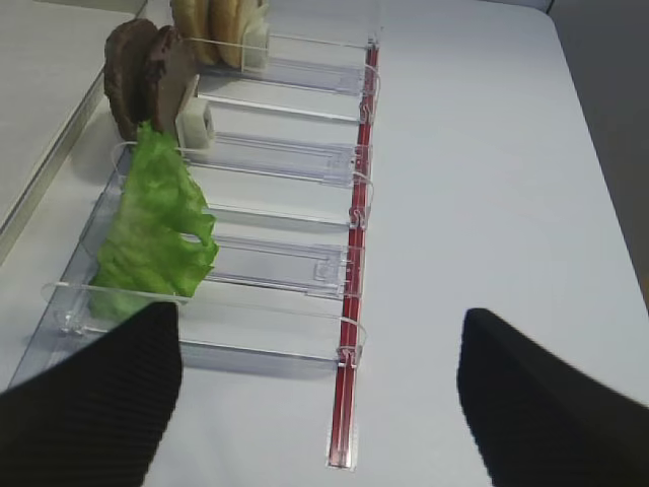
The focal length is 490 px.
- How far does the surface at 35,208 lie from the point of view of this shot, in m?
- 0.400 meters
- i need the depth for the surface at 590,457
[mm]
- 70 millimeters
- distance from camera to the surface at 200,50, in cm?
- 48.5 centimeters
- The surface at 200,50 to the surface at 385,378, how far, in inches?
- 13.9 inches
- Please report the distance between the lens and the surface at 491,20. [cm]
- 61.8 centimeters
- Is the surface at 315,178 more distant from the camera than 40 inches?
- No
